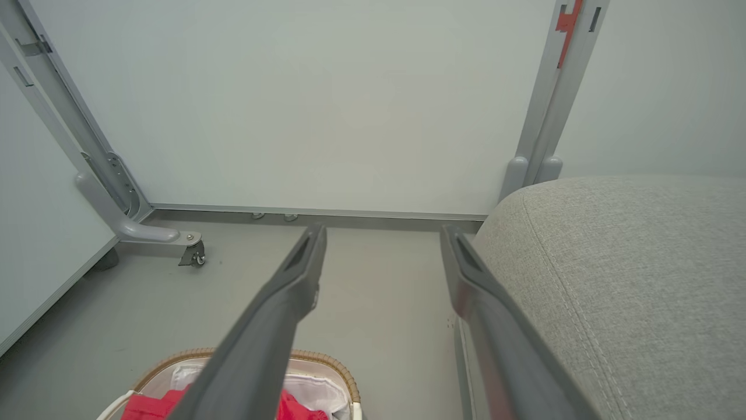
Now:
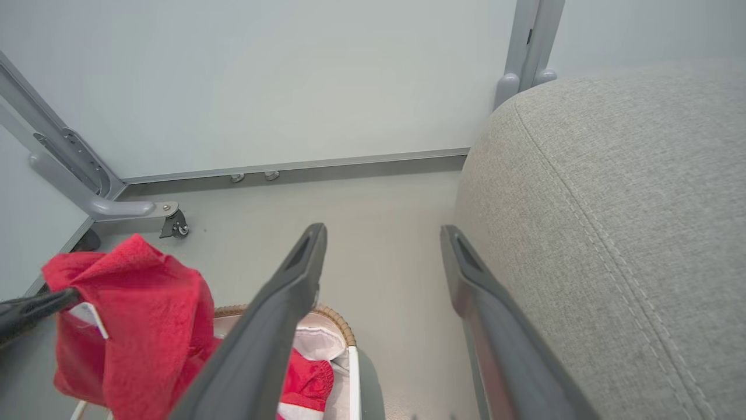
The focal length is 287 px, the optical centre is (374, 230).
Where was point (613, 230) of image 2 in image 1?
[600, 332]
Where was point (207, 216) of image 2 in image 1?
[224, 248]
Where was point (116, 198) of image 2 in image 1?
[142, 220]
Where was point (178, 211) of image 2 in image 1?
[200, 242]
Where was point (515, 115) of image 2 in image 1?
[523, 208]
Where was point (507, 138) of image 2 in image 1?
[515, 229]
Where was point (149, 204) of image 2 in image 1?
[174, 232]
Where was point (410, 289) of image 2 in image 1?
[412, 346]
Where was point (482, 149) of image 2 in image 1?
[491, 232]
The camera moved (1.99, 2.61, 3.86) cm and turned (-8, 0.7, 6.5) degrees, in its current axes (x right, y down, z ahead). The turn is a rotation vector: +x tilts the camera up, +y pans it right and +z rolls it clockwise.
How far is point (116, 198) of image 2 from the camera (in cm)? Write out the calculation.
Same point in image 1: (142, 220)
Lens distortion: too large to triangulate
Depth ≈ 81.0 cm
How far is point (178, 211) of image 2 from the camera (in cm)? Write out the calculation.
Same point in image 1: (200, 242)
Lens distortion: small
Corrected for the turn = (200, 242) rotated by (8, -0.7, -6.5) degrees = (196, 222)
Parallax in x = 196 - 178 = 18 px
Pixels from centre = 196 - 374 = -178 px
Depth = (focal length · move right - pixels from centre · move ahead) / parallax = (287 · 1.99 - (-178) · 3.86) / 18 = (571.13 - (-687.08)) / 18 = 1258.21 / 18 = 69.9 cm
